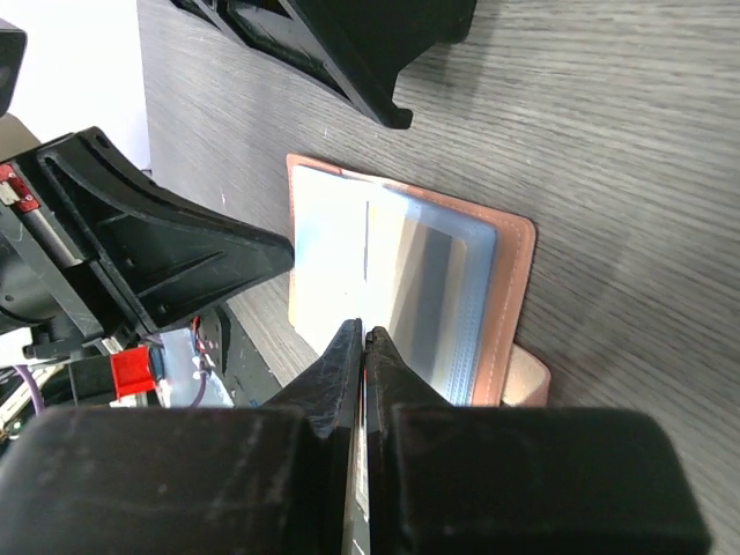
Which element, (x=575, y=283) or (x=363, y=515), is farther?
(x=363, y=515)

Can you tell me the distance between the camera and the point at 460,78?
0.482 ft

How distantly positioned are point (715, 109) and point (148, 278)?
0.232 metres

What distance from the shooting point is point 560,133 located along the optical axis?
0.399ft

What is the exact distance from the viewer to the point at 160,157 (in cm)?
56.5

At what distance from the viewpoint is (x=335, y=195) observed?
209 mm

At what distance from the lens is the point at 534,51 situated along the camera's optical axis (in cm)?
12.4

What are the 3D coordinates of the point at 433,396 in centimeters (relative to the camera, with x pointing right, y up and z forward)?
(1.2, -2.3, 8.7)

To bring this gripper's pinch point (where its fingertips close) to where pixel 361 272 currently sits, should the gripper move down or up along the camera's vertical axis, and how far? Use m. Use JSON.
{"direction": "up", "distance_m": 0.020}

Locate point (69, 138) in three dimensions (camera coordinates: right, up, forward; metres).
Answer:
(-0.136, 0.063, 0.202)

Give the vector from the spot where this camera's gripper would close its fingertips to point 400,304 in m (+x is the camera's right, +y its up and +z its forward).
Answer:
(0.014, 0.007, 0.031)

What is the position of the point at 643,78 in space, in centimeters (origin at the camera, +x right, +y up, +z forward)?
(6.2, 4.6, 10.3)

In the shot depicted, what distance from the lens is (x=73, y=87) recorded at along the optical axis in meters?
0.590

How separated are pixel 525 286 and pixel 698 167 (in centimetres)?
5.4

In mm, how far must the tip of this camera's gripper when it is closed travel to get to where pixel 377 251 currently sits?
48

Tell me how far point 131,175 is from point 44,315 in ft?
0.273

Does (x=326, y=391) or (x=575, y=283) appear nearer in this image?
(x=326, y=391)

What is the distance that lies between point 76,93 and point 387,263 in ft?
2.044

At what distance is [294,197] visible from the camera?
0.805 ft

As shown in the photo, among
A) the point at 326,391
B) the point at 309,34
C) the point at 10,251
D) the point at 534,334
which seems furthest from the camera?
the point at 10,251

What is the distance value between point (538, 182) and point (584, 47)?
0.035 metres

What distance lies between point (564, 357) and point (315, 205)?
0.141 m

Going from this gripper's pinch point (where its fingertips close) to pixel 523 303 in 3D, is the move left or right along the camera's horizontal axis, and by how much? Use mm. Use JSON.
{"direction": "right", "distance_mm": 50}

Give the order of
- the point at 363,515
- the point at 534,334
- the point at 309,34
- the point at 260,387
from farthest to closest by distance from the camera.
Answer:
the point at 260,387, the point at 363,515, the point at 534,334, the point at 309,34

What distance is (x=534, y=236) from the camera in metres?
0.133

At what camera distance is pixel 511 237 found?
0.137m

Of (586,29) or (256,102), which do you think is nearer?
(586,29)
